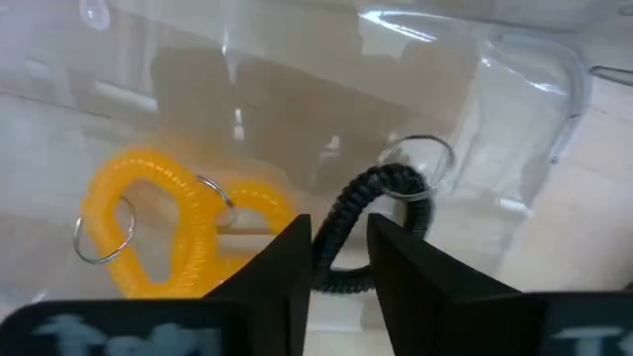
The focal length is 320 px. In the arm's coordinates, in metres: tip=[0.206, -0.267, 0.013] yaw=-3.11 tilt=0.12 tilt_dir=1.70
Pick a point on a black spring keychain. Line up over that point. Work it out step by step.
Black spring keychain: at (394, 179)
Where the gripper would land: (344, 218)
Gap right in the picture ≈ 0.019 m
Gap up in the picture ≈ 0.010 m
Picture right, in the arm's axes = (cos(yaw), sin(yaw)) = (cos(-3.11), sin(-3.11)) = (-1.000, -0.032)
Picture up, in the arm's axes = (-sin(yaw), cos(yaw)) = (0.032, -1.000)
Move = gap right * picture right + gap up * picture up = 0.019 * (-1.000, -0.032) + 0.010 * (0.032, -1.000) = (-0.019, -0.011) m
Target = tip + move = (0.206, -0.267) + (-0.019, -0.011) = (0.187, -0.278) m
Length of the move = sqrt((-0.019)^2 + (-0.011)^2) = 0.022 m
Lined up before moving (within 0.02 m)? 0.022 >= 0.02, so no
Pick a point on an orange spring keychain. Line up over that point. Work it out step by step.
Orange spring keychain: at (201, 268)
Where the gripper would land: (344, 218)
Gap right in the picture ≈ -0.054 m
Gap up in the picture ≈ -0.022 m
Picture right, in the arm's axes = (cos(yaw), sin(yaw)) = (cos(-3.11), sin(-3.11)) = (-1.000, -0.032)
Picture up, in the arm's axes = (-sin(yaw), cos(yaw)) = (0.032, -1.000)
Move = gap right * picture right + gap up * picture up = -0.054 * (-1.000, -0.032) + (-0.022) * (0.032, -1.000) = (0.053, 0.024) m
Target = tip + move = (0.206, -0.267) + (0.053, 0.024) = (0.259, -0.243) m
Length of the move = sqrt(0.053^2 + 0.024^2) = 0.058 m
Lined up before moving (within 0.02 m)? 0.058 >= 0.02, so no
